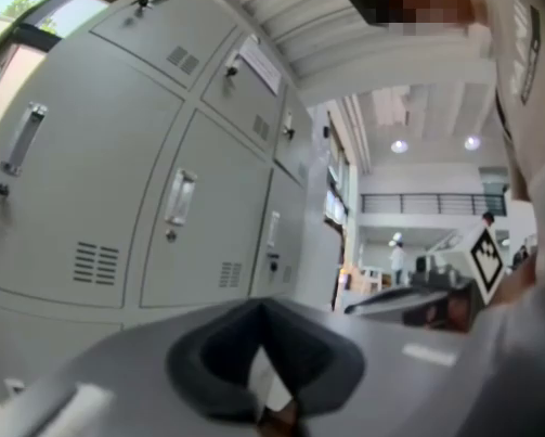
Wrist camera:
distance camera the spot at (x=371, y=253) 547.8 centimeters, roughly.
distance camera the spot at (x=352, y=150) 490.1 centimeters, roughly.
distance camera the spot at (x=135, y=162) 21.1 centimeters, roughly.
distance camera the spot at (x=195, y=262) 31.1 centimeters, roughly.
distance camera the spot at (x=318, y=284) 77.0 centimeters, roughly.
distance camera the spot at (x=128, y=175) 20.2 centimeters, roughly.
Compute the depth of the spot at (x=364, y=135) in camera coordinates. Roughly 447.3 centimeters from the viewpoint.
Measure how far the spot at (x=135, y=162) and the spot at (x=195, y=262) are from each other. Best guess: 22.4 centimeters.
